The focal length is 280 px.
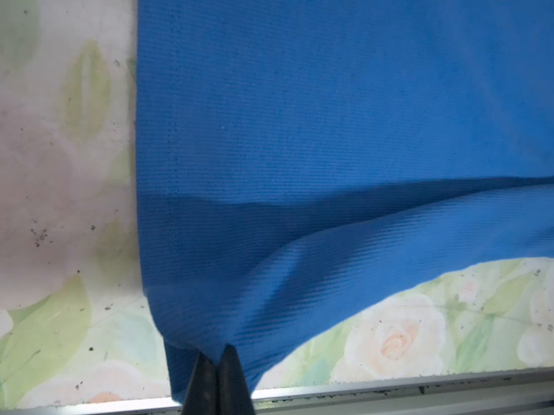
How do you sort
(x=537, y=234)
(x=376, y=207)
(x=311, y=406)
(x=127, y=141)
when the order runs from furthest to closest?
(x=537, y=234)
(x=311, y=406)
(x=376, y=207)
(x=127, y=141)

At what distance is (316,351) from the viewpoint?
7.35 inches

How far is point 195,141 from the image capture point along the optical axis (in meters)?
0.123

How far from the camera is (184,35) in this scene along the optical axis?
0.114 m

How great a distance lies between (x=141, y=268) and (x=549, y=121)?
262 mm

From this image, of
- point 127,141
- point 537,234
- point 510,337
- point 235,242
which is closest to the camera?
point 127,141

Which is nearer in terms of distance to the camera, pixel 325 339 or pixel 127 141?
pixel 127 141

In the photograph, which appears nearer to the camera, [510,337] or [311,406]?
[311,406]

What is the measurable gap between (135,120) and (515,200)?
220 millimetres

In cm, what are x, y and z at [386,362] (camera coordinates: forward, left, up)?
(21.6, -7.1, -9.9)

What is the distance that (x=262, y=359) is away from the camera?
0.115m

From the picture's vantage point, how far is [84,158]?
0.106 metres

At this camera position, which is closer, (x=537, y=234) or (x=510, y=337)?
(x=537, y=234)

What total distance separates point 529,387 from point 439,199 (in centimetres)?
22.4

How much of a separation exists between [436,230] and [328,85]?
93mm

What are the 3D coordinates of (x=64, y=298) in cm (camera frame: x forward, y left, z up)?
(11.4, 9.6, -3.9)

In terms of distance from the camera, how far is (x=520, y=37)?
19.4cm

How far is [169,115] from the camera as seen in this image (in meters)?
0.116

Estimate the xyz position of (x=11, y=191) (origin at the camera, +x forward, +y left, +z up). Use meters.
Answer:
(0.096, 0.107, 0.006)

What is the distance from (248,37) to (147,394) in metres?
0.173

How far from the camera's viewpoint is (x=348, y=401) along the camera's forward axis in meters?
0.212

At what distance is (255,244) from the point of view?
0.466 ft

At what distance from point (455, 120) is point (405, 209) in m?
0.055
